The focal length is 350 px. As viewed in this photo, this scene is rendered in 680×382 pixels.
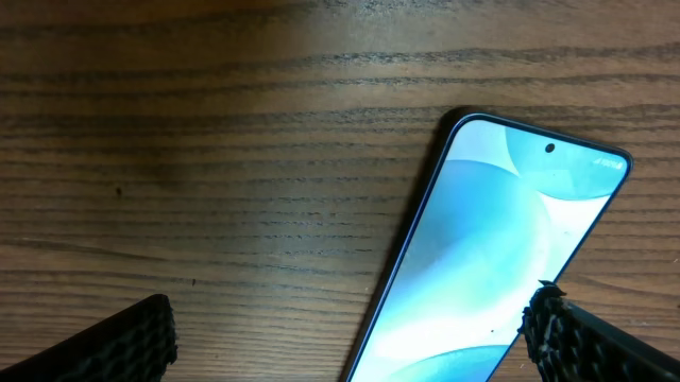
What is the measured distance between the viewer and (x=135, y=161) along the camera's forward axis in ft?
0.36

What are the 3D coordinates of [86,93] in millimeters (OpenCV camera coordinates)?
(-74, -29, 100)

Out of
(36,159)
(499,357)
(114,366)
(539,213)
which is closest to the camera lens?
(114,366)

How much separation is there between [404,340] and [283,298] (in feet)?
0.19

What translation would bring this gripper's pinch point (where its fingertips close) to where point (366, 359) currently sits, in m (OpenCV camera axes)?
(0.012, 0.044, 0.064)

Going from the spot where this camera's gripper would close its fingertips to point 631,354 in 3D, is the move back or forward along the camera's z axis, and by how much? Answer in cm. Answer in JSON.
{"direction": "back", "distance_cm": 3.2}

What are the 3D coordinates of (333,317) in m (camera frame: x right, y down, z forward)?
(-0.004, 0.056, 0.153)

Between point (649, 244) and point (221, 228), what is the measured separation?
190mm

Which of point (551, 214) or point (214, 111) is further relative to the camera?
point (551, 214)

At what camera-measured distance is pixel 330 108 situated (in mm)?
111

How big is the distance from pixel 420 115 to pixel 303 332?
0.350 feet

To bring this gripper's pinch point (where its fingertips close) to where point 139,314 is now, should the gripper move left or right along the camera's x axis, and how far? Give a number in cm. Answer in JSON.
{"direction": "left", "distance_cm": 4.7}

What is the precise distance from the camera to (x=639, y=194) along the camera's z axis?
144 mm

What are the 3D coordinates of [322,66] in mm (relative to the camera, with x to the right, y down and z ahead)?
(-6, -38, 105)

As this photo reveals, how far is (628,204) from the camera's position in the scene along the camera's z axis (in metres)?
0.15

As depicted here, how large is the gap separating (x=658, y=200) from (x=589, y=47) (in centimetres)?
8.2

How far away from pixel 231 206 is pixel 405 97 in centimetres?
7.0

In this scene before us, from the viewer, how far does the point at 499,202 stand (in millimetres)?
127

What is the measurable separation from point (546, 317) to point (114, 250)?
0.14 metres

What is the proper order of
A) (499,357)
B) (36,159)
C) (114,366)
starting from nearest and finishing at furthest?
(114,366) → (36,159) → (499,357)

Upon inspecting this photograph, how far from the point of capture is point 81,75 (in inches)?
3.83

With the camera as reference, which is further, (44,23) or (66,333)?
(66,333)

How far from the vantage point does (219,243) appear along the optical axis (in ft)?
0.42

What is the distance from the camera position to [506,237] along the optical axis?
13.4 centimetres

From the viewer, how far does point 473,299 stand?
5.84 inches

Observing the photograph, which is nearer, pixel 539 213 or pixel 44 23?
pixel 44 23

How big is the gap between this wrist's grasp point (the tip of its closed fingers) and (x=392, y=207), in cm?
5.0
